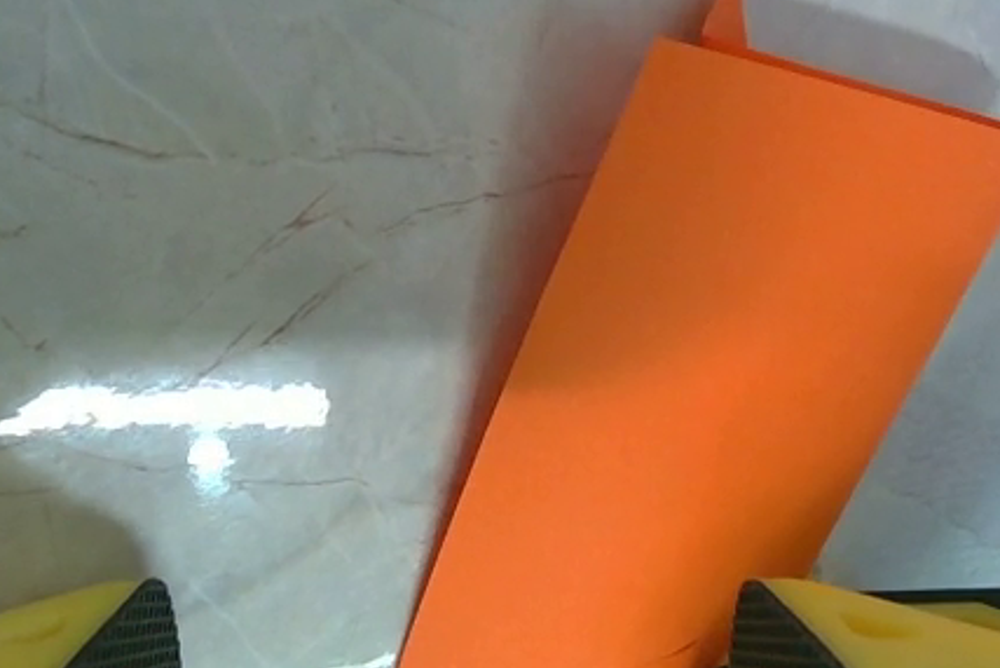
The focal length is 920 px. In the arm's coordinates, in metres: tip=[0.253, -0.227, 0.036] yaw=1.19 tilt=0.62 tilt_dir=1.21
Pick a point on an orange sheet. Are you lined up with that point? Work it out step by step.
Orange sheet: pixel (788, 223)
Spot straight below the gripper: (350, 523)
Gap right in the picture ≈ 0.067 m
Gap up in the picture ≈ 0.023 m
Picture right, in the arm's axes = (cos(yaw), sin(yaw)) = (cos(1.19), sin(1.19)) = (0.372, 0.928)
Picture up, in the arm's axes = (-sin(yaw), cos(yaw)) = (-0.928, 0.372)
Move = gap right × picture right + gap up × picture up = 0.067 × (0.372, 0.928) + 0.023 × (-0.928, 0.372) = (0.004, 0.071) m
Target = tip + move = (0.253, -0.227) + (0.004, 0.071) = (0.257, -0.156) m
Distance to move = √(0.004² + 0.071²) = 0.071 m
Lined up (within 0.02 m)? 0.071 ≥ 0.02, so no
